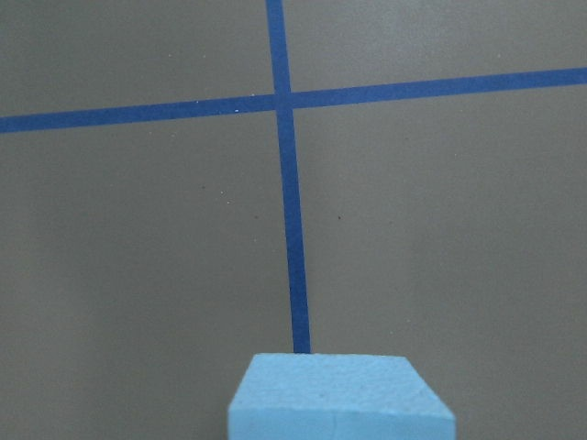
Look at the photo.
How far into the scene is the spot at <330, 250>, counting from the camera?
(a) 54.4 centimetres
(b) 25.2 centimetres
b
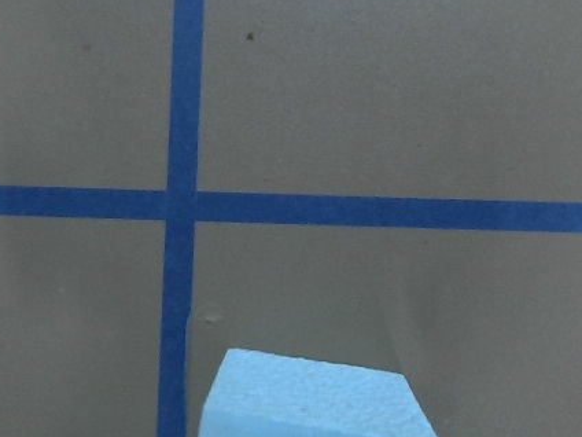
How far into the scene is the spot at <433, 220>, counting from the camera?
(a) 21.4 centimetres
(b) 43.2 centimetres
a
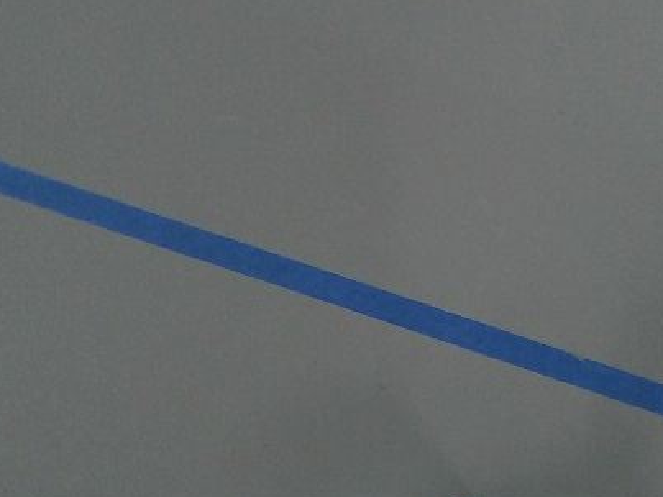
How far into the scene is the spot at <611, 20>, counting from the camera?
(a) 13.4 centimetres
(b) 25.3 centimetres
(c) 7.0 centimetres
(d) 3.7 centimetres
b
